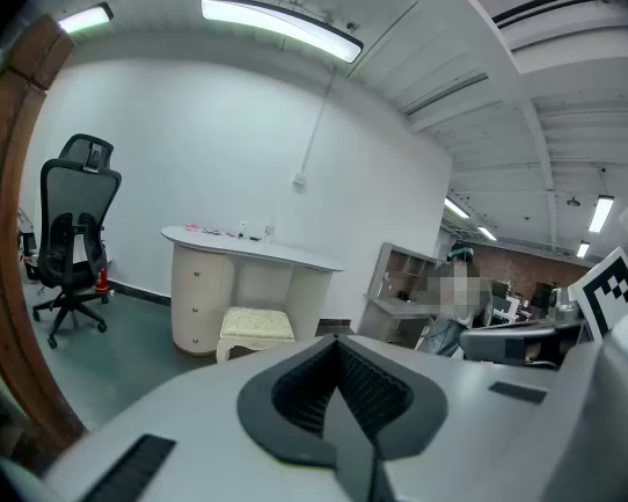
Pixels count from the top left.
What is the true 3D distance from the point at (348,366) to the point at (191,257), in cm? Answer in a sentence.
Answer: Going straight from the point at (348,366) to the point at (191,257) covers 93.4 centimetres.
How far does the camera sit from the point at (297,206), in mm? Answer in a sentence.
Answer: The estimated depth of the point at (297,206) from the camera is 1389 millimetres.
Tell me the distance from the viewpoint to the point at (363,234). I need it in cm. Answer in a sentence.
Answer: The z-distance from the camera to the point at (363,234) is 160.9 centimetres.
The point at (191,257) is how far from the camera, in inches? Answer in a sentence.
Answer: In camera coordinates, the point at (191,257) has a depth of 30.9 inches.
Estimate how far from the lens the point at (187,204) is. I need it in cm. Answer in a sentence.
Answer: The range from the camera to the point at (187,204) is 113.6 centimetres.
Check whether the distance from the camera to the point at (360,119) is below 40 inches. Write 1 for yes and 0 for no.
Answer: 0
